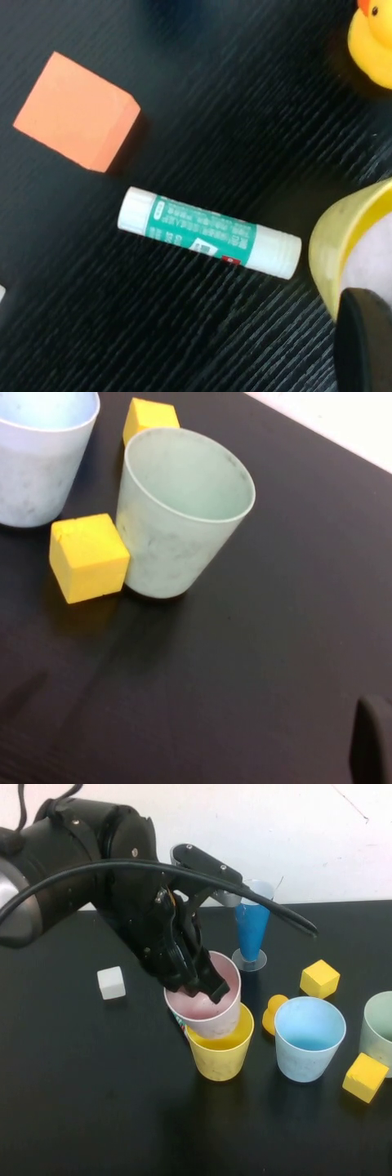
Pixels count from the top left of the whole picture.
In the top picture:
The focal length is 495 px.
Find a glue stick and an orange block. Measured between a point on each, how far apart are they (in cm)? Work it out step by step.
Glue stick: pixel (208, 232), depth ≈ 22.8 cm
Orange block: pixel (75, 111), depth ≈ 21.6 cm
Gap across the image ≈ 7.9 cm
Depth gap = 22.8 - 21.6 = 1.2 cm
Straight-line distance = √(gap across the image² + depth gap²) = √(7.9² + 1.2²) = 8.0 cm
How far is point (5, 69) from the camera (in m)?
0.260
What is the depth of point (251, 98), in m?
0.254
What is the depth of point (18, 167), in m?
0.257
